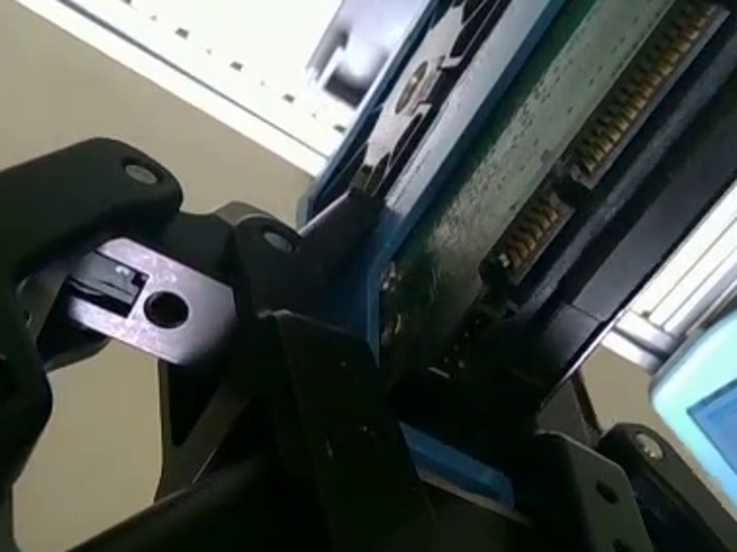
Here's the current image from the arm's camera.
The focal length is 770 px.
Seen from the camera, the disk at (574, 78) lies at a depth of 11 centimeters.
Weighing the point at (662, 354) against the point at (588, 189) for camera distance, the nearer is the point at (588, 189).
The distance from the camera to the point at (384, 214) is 14 centimeters.
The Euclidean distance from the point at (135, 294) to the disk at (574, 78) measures 7 centimeters.
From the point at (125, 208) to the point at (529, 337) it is 6 centimeters.
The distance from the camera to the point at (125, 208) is 10 centimeters.
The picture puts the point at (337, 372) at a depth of 9 centimeters.
